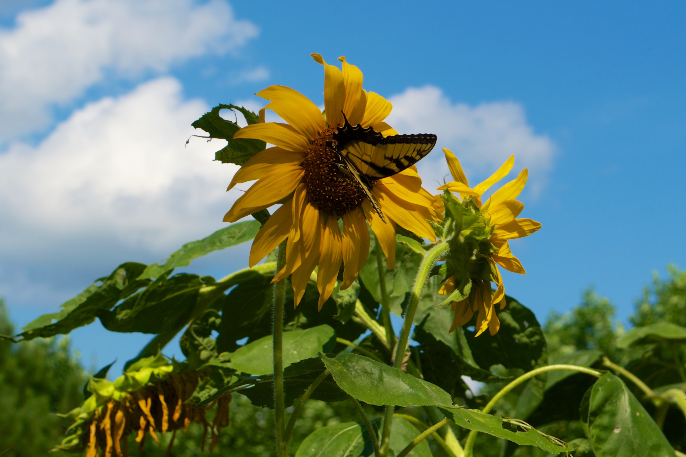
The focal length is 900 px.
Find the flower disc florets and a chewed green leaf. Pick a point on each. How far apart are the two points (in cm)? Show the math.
Flower disc florets: pixel (328, 179), depth ≈ 56.0 cm
Chewed green leaf: pixel (382, 383), depth ≈ 51.2 cm
Offset across the image ≈ 12.3 cm
Depth offset = 56.0 - 51.2 = 4.8 cm
Total distance = √(offset across the image² + depth offset²) = √(12.3² + 4.8²) = 13.2 cm
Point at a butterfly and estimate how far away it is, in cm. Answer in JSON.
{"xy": [376, 154], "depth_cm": 55.0}
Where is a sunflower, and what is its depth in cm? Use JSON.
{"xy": [324, 186], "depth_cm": 56.1}
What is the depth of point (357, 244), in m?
0.573
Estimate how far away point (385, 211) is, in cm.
57.8
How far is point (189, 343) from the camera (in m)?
0.808
